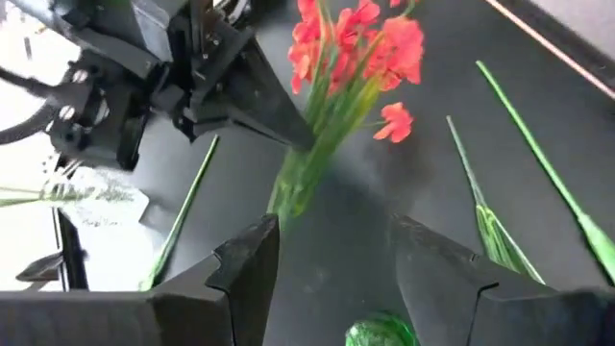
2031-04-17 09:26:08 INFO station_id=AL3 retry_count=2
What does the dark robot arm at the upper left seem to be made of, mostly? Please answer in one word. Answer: Plastic
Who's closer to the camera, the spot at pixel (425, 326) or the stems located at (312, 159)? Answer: The spot at pixel (425, 326)
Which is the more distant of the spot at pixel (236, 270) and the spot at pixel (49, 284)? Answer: The spot at pixel (49, 284)
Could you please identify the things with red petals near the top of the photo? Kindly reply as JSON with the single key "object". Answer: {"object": "flowers"}
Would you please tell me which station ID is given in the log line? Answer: The station ID is AL3.
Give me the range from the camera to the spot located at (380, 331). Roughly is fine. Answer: 27 cm
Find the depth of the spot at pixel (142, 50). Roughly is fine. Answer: 16 cm
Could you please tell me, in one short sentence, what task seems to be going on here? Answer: A robot seems to be picking up and arranging flowers.
